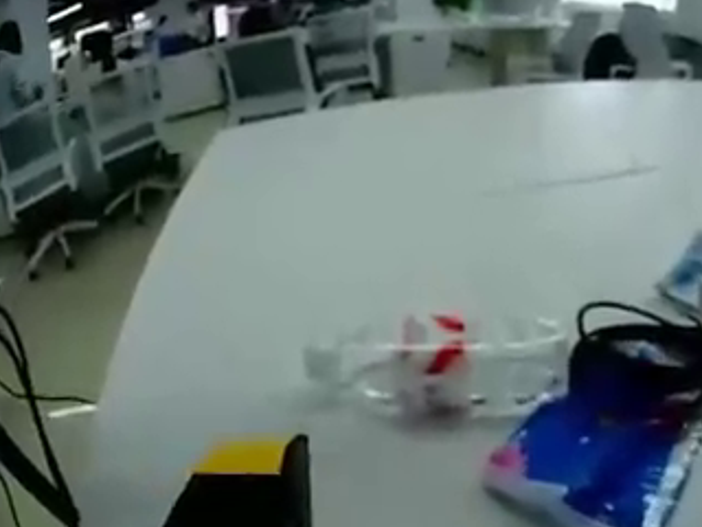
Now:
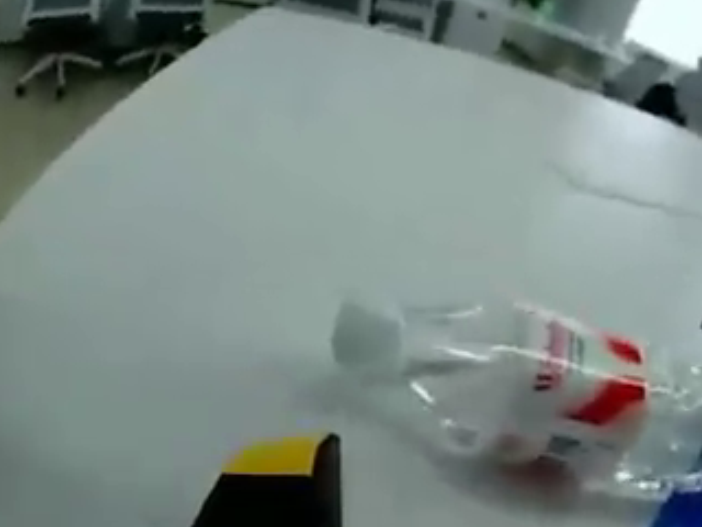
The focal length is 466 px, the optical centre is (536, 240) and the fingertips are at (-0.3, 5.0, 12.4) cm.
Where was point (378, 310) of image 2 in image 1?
[320, 347]
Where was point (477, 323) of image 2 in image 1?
[379, 335]
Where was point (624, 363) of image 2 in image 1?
[450, 333]
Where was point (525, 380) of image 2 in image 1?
[399, 361]
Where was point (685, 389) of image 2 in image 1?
[523, 338]
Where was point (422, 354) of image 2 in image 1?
[359, 363]
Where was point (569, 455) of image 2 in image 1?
[450, 397]
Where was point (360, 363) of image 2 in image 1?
[325, 379]
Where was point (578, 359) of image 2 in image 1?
[422, 339]
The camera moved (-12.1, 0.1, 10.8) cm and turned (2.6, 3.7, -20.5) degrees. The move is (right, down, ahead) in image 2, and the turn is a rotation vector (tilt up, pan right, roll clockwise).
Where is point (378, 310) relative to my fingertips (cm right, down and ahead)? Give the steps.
In image 1: (320, 347)
Lens distortion: too large to triangulate
Depth by eye ≈ 15.7 cm
Right of the camera ≈ -5.6 cm
Down from the camera ≈ 2.5 cm
Offset = (right, down, depth) - fingertips = (-5.6, 2.5, 15.7) - (-0.3, 5.0, 12.4) = (-5.3, -2.5, 3.3) cm
Between the fingers? no
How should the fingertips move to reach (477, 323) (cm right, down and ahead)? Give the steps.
In image 1: (379, 335)
Lens distortion: too large to triangulate
Depth by eye ≈ 16.3 cm
Right of the camera = (x - centre x) × depth / focal length = (477 - 536) × 16.3 / 466 = -2.1 cm
Down from the camera = (y - centre y) × depth / focal length = (323 - 240) × 16.3 / 466 = 2.9 cm
Offset = (right, down, depth) - fingertips = (-2.1, 2.9, 16.3) - (-0.3, 5.0, 12.4) = (-1.8, -2.1, 3.9) cm
Between the fingers? no
